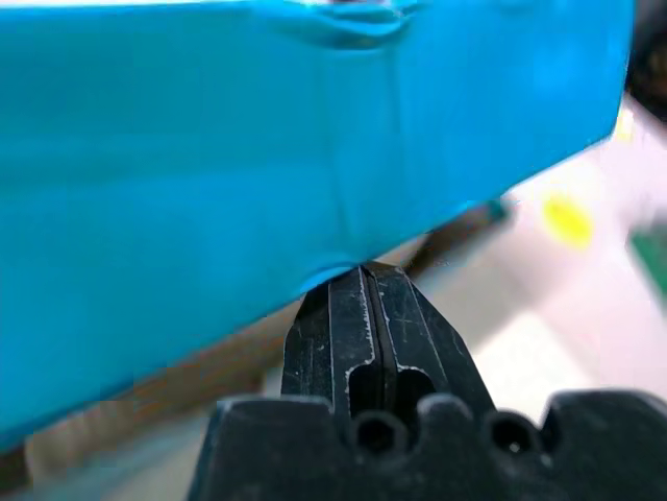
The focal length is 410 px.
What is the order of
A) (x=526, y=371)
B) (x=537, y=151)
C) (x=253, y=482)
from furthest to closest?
(x=526, y=371)
(x=537, y=151)
(x=253, y=482)

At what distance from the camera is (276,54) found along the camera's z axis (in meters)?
0.070

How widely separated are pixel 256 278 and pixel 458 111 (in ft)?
0.193

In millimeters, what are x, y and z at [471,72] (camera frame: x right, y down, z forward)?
(32, -40, 93)

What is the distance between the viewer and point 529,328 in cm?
24.3

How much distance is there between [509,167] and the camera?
0.105 meters

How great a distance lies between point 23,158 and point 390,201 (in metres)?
0.066

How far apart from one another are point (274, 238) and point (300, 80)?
0.094ft

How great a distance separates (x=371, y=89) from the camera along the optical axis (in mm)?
82

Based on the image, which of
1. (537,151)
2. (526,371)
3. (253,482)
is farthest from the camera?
(526,371)

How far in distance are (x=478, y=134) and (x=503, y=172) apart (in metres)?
0.014

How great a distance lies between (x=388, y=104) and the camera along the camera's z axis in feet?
0.278

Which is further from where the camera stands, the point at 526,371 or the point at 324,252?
the point at 526,371

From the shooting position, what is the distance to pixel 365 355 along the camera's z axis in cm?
6.3

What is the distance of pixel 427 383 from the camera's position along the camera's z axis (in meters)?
0.061

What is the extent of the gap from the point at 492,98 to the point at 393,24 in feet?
0.103

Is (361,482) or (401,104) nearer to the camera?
(361,482)

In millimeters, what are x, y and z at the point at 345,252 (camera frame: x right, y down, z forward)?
(3, 0, 83)

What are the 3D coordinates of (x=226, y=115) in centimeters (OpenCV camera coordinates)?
(-1.7, -2.2, 6.8)

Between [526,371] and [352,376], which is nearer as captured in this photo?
[352,376]

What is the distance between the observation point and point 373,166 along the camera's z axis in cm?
8.5

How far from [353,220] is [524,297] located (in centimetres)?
20.7

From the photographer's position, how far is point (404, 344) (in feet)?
0.218
